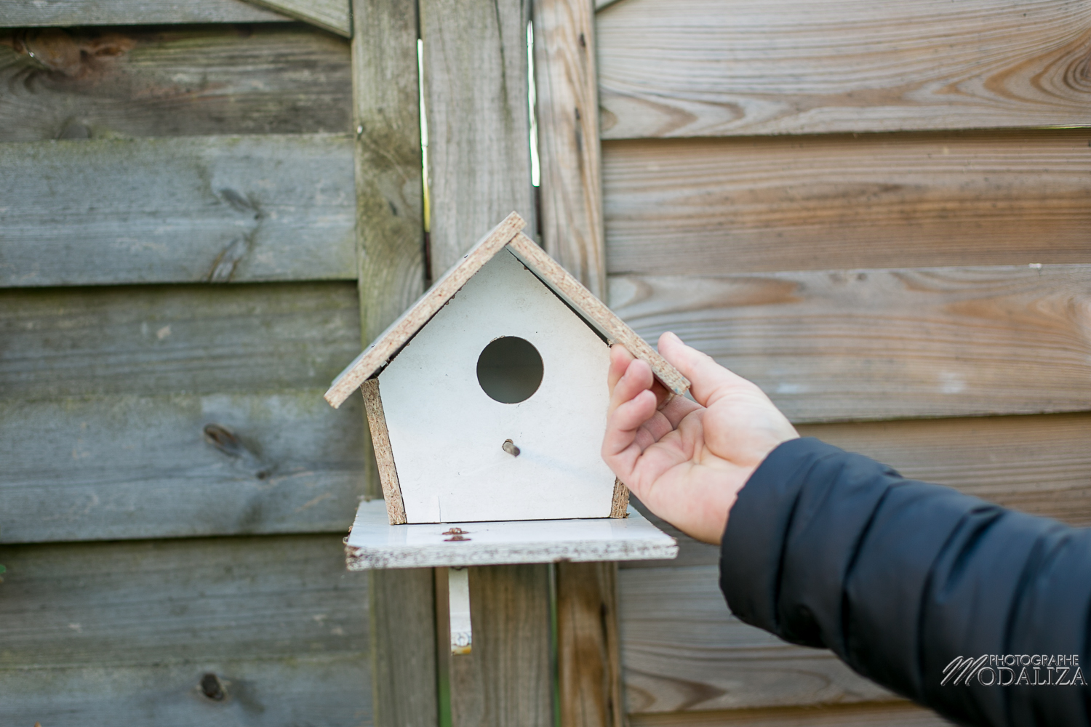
Next: overall length of the birdhouse base board near <499, 539>. (in cm) 18.4 centimetres.
I'm curious how wide the birdhouse near <497, 425> is. (in cm) 22.8 centimetres.
Give me the direct distance from the birdhouse base board near <499, 539> to the birdhouse near <497, 425>. (in cm) 8.2 centimetres.
